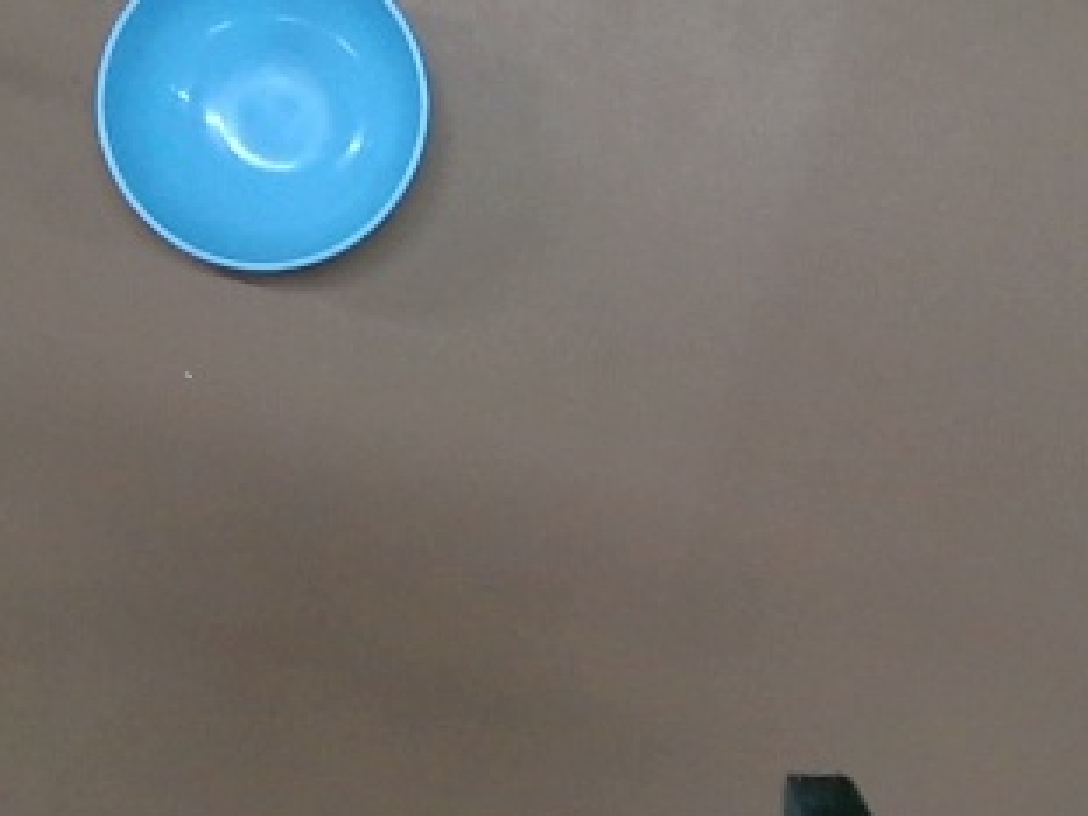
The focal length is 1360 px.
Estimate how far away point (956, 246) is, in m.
0.605
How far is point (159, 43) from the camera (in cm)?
56.3
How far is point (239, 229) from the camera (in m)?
0.581
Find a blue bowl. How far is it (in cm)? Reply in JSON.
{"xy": [264, 103], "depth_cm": 58.7}
